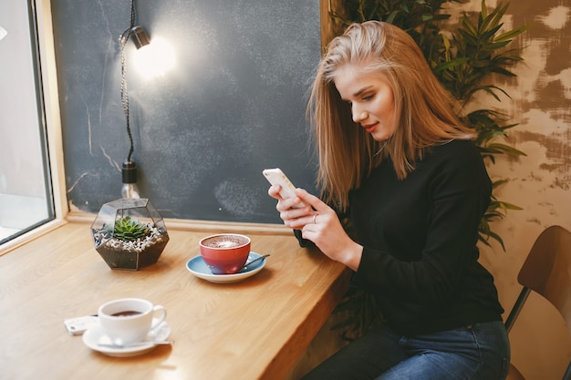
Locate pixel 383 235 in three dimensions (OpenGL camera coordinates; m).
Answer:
(0.22, -0.10, -1.41)

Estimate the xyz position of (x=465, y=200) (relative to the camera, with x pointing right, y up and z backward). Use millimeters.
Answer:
(372, -21, -1284)

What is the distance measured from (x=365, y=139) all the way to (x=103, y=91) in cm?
81

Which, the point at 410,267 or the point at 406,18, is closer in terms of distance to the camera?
the point at 410,267

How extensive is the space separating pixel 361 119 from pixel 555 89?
31.7 inches

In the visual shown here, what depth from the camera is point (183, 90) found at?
175 centimetres

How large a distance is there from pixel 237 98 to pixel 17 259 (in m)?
0.70

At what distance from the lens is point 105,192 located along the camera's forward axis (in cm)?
190

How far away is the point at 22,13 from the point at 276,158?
84 centimetres

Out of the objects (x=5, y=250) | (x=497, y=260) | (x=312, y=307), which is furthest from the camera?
(x=497, y=260)

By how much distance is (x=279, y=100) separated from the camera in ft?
5.49

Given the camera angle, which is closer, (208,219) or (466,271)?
(466,271)

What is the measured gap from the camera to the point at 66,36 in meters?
1.83

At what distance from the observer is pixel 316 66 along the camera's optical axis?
5.30 feet

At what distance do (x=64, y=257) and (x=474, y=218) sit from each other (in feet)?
3.27

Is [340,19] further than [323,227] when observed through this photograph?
Yes

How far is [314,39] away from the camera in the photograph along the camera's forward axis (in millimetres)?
1601

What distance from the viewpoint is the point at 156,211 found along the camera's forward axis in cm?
154

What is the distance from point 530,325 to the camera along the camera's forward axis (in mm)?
2055

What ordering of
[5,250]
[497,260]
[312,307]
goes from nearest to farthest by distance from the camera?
[312,307]
[5,250]
[497,260]

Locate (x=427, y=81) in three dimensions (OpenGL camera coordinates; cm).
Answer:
(31, 24, -137)

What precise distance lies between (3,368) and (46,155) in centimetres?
99

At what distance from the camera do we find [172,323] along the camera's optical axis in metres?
1.18
